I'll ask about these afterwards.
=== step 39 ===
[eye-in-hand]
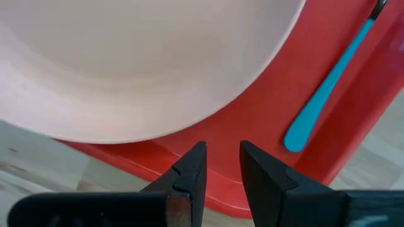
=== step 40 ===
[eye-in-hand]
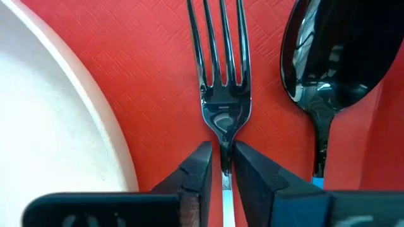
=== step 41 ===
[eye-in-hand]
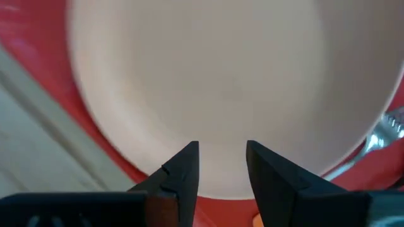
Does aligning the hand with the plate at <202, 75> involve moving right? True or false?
False

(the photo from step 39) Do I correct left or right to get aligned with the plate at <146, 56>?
Left

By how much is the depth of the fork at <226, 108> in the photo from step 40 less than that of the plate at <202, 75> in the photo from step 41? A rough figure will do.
10cm

